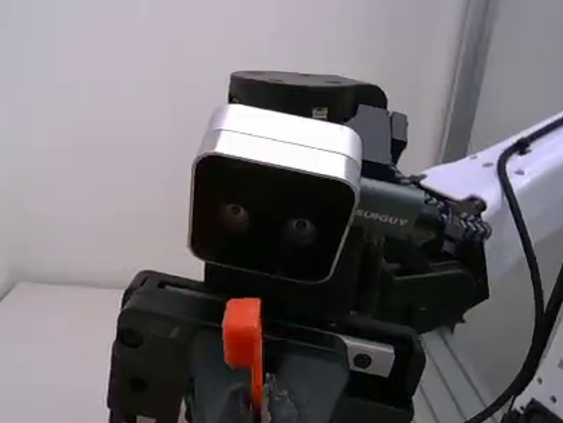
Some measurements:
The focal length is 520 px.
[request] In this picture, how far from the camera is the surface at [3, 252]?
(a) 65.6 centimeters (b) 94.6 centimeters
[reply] (b)
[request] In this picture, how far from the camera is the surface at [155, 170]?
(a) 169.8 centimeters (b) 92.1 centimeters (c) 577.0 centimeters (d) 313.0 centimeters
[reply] (b)
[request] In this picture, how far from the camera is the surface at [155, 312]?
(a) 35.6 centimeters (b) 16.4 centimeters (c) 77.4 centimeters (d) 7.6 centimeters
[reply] (b)
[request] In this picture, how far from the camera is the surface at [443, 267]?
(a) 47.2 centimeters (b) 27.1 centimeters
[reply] (b)
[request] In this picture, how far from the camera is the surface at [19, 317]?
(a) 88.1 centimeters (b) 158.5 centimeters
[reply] (a)
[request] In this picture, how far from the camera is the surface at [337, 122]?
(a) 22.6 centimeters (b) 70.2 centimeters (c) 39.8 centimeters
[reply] (a)
